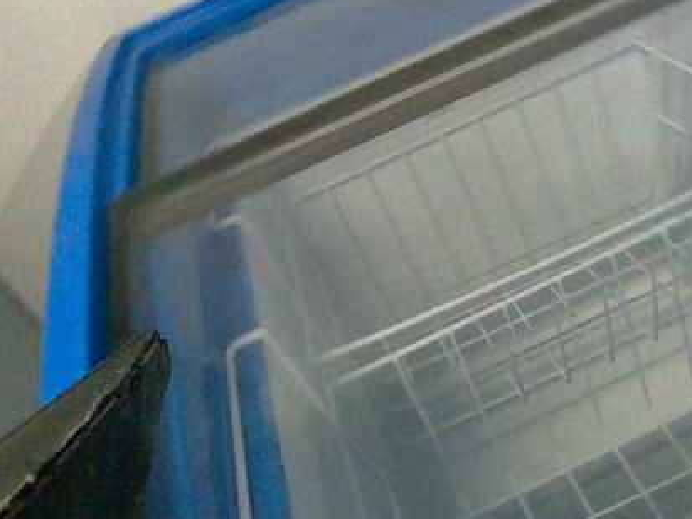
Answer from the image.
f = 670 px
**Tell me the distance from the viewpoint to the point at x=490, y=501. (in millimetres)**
~547 mm

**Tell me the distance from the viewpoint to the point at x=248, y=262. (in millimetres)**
~416 mm

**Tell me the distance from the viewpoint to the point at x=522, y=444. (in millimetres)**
~568 mm

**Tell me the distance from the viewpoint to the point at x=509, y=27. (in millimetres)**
~327 mm

